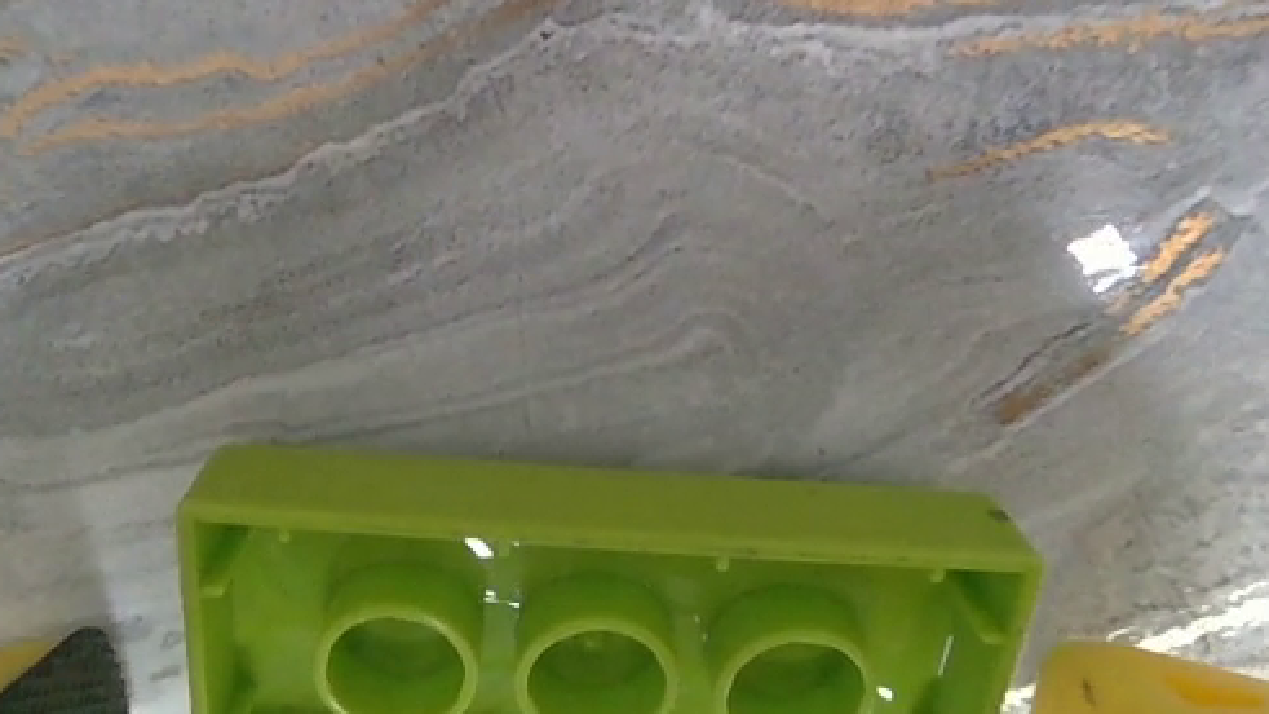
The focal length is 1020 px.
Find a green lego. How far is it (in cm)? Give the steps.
Location: (445, 645)
Edges: (186, 634), (1009, 676)
Apparent size = sqrt((1009 - 186)**2 + (676 - 634)**2) = 824 px
Real size ~ 6.4 cm
Distance = focal length * real size / apparent size = 1020 * 6.4 / 824 = 7.9 cm
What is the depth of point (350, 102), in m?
0.08
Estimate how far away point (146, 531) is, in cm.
9.0
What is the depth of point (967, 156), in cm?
7.7
